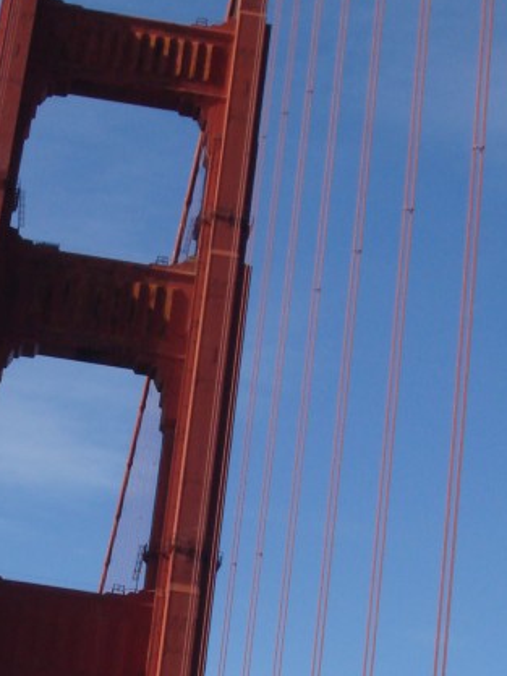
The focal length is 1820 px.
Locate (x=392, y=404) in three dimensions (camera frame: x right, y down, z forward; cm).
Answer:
(348, 167, 4599)

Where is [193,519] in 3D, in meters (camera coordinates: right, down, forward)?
(-1.60, 4.88, 48.91)

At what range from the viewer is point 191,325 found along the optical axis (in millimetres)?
52107

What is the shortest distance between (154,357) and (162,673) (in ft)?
31.2

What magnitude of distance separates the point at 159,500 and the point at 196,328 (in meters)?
5.70

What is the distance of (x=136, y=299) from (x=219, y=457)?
5370 millimetres

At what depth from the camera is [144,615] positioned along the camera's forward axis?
52128 millimetres

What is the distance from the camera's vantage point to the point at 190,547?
1918 inches

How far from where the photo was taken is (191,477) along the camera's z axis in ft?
162

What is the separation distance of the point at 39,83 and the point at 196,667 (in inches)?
693

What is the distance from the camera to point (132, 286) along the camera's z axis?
52786mm

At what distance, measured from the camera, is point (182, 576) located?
48562mm

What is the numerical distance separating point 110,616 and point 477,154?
18450 millimetres

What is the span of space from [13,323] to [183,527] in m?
8.14

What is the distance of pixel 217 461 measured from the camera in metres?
50.9

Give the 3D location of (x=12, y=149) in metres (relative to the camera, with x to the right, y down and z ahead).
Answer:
(-6.93, -5.39, 52.54)

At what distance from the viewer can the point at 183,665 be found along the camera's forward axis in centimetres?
4737

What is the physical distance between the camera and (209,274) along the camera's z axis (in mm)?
51807
